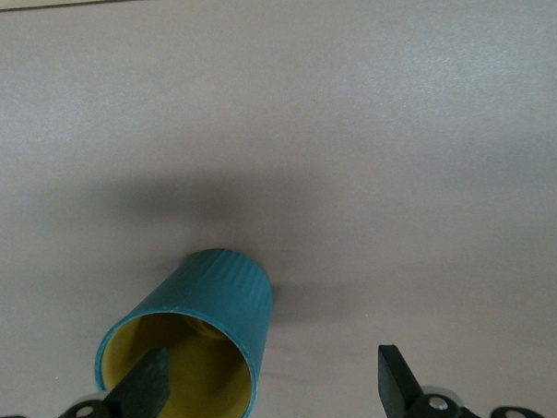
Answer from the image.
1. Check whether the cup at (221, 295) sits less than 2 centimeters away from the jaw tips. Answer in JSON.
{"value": false}
